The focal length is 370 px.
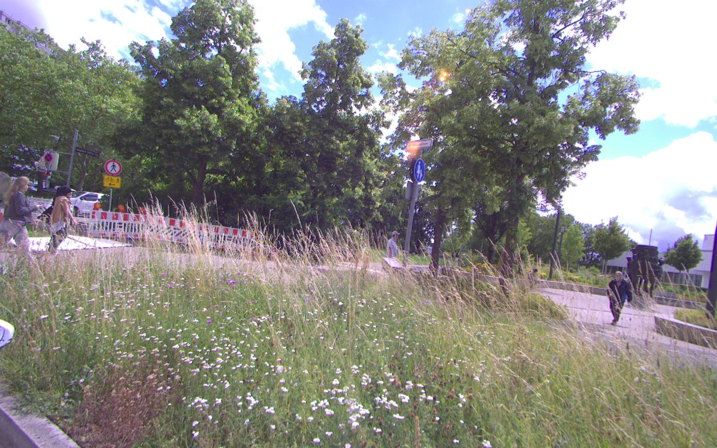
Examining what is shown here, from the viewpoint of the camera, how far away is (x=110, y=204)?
1842cm

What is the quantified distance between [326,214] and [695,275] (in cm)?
5782

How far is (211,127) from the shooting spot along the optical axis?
49.4 ft

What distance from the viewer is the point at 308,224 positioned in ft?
54.8

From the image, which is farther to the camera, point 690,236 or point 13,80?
point 690,236

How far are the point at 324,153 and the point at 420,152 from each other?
38.8 ft

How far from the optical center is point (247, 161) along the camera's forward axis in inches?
676

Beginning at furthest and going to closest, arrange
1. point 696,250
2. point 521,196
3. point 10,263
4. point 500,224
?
point 696,250, point 500,224, point 521,196, point 10,263

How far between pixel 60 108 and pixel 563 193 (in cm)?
3517

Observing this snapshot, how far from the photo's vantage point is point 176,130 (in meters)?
15.9

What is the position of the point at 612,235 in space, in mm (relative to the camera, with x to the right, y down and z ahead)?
(21289, 63, 31128)

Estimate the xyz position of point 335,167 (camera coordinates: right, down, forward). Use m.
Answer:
(-1.27, -3.26, 18.69)

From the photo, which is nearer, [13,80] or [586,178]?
[586,178]

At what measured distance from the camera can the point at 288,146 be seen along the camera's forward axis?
17.4m

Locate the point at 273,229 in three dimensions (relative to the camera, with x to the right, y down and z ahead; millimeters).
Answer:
(-4297, -198, 18297)

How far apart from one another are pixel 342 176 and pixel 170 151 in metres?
7.72

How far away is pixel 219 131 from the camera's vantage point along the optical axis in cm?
1520

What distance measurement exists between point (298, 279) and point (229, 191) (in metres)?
15.6

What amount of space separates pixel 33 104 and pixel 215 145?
96.9 feet

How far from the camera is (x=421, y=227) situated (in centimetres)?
4841

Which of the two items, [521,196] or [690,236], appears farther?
[690,236]

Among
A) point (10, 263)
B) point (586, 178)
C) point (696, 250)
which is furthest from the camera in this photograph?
point (696, 250)

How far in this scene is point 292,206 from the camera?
53.8ft
